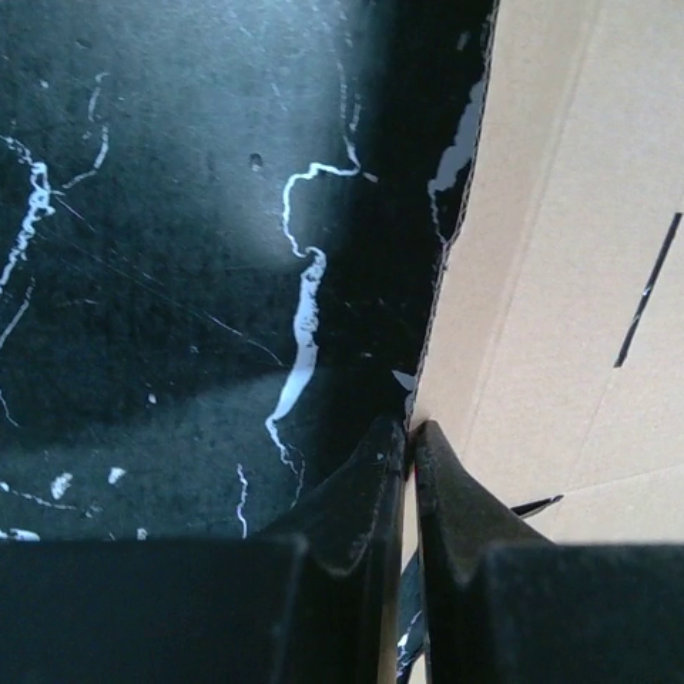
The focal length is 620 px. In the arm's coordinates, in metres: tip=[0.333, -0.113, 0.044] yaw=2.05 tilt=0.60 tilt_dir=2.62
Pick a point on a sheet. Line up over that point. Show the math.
Sheet: pixel (680, 171)
Spot straight below the gripper: (360, 366)
Error right in the image ≈ 0.112 m
Error up in the image ≈ 0.039 m
Image right, in the arm's axes = (cos(yaw), sin(yaw)) = (cos(2.05), sin(2.05)) = (-0.461, 0.887)
Image up, in the arm's axes = (-sin(yaw), cos(yaw)) = (-0.887, -0.461)
Move = error right × image right + error up × image up = 0.112 × (-0.461, 0.887) + 0.039 × (-0.887, -0.461) = (-0.086, 0.081) m
Target = tip + move = (0.333, -0.113) + (-0.086, 0.081) = (0.247, -0.032) m
Length of the move = √((-0.086)² + 0.081²) = 0.118 m
Lined up to begin with (within 0.02 m)? 0.118 ≥ 0.02, so no
